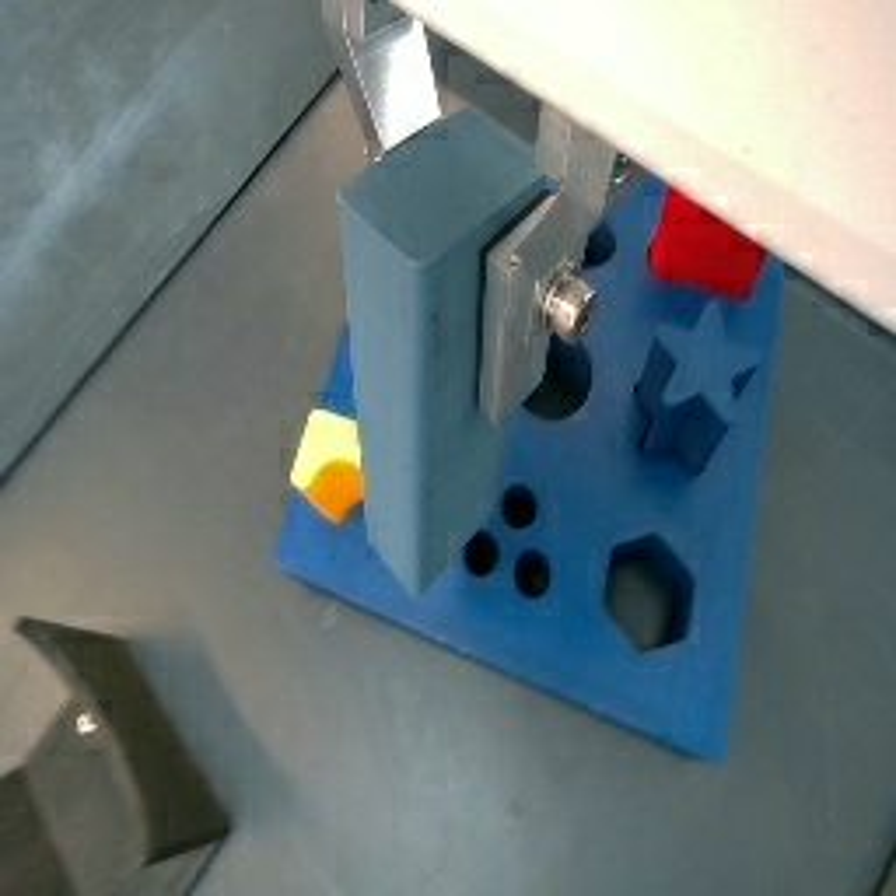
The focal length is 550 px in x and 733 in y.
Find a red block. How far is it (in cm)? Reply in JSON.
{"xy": [691, 246], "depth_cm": 27.5}
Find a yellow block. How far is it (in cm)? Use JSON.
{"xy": [327, 474], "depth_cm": 25.5}
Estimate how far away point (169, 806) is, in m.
0.273
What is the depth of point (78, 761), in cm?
32.4
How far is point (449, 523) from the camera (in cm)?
16.4
